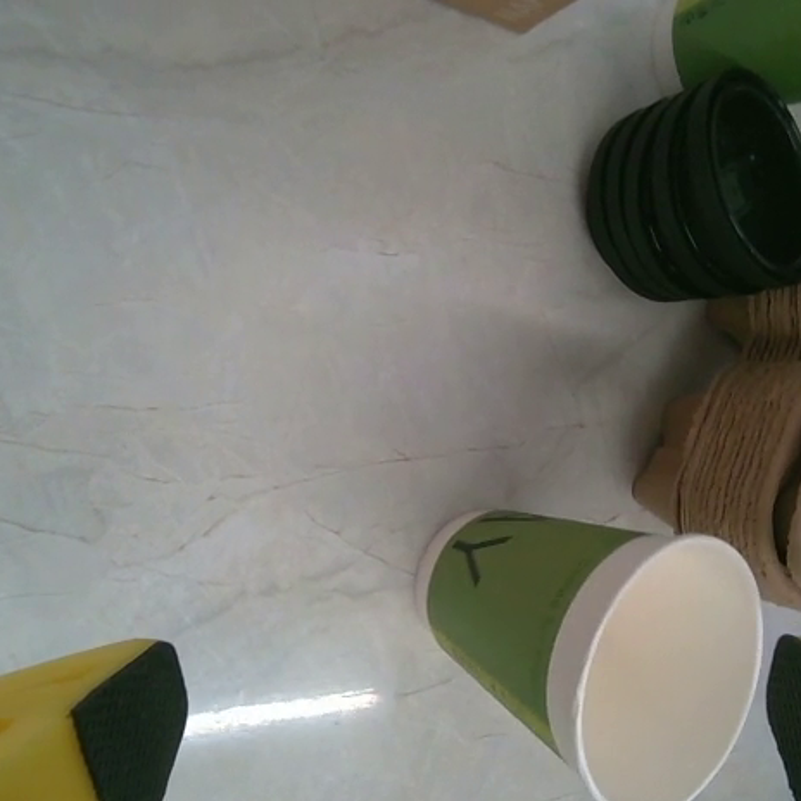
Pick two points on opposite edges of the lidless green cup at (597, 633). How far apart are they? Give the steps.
Real size: about 7.8 cm
Endpoints: (516, 715), (696, 536)
Size in the image = sqrt((696 - 516)^2 + (715 - 536)^2) = 254 px
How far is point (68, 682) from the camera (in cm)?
7.6
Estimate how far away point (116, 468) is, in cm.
21.1
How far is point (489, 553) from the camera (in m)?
0.244
